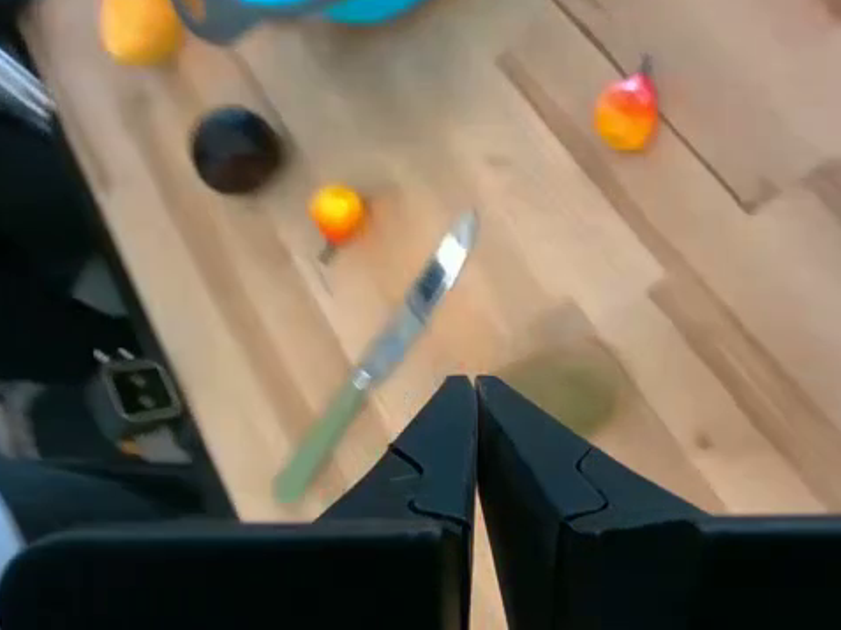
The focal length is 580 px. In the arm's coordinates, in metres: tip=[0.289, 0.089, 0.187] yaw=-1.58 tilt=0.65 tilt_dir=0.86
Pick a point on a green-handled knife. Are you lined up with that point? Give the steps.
Green-handled knife: pixel (438, 277)
Going straight down, the gripper lands at: (653, 363)
Offset right in the picture ~ -0.117 m
Offset up in the picture ~ 0.046 m
Picture right, in the arm's axes = (cos(yaw), sin(yaw)) = (cos(-1.58), sin(-1.58)) = (-0.009, -1.000)
Picture up, in the arm's axes = (-sin(yaw), cos(yaw)) = (1.000, -0.009)
Move = offset right * picture right + offset up * picture up = -0.117 * (-0.009, -1.000) + 0.046 * (1.000, -0.009) = (0.047, 0.117) m
Goal = tip + move = (0.289, 0.089) + (0.047, 0.117) = (0.336, 0.206) m
Length of the move = sqrt(0.047**2 + 0.117**2) = 0.126 m
Lined up (within 0.02 m)? 0.126 >= 0.02, so no
